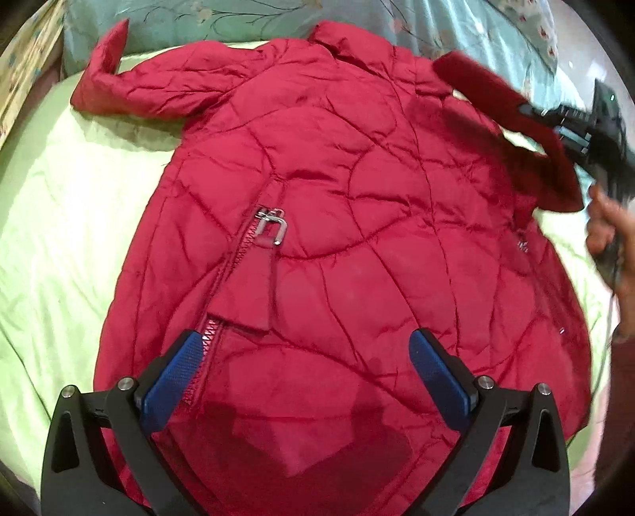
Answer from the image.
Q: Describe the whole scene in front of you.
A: A red quilted jacket is spread out on a light green sheet, with pale blue patterned fabric behind it. At the right, a person's hand holds a black gripper device near one of the sleeves. Two black gripper fingers with blue pads reach in from the bottom of the view.
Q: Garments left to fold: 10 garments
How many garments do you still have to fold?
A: 10 garments
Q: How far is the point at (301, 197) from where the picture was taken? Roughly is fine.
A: 17 centimetres
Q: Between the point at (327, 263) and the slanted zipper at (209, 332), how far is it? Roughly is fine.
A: 8 centimetres
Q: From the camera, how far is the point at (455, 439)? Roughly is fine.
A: 11 centimetres
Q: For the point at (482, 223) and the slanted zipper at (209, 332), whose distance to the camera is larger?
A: the point at (482, 223)
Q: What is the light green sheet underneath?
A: The light green sheet is under the red quilted jacket.
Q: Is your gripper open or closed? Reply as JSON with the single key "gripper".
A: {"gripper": "open"}
